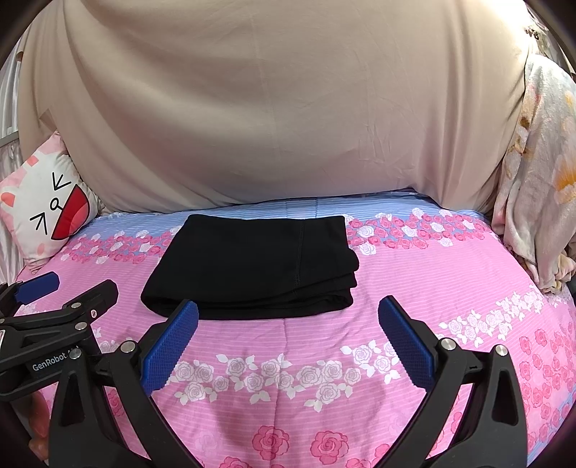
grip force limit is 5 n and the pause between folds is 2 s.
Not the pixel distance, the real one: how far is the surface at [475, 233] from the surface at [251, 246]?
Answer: 51.2 cm.
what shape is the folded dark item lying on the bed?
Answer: it's roughly a wide rectangle with slightly uneven edges.
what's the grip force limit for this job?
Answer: the grip force limit is 5 n.
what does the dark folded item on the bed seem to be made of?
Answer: soft black fabric
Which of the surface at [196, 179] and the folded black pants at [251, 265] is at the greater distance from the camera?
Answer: The surface at [196, 179].
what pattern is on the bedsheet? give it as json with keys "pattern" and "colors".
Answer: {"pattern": "rose flowers", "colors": ["pink", "white", "red"]}
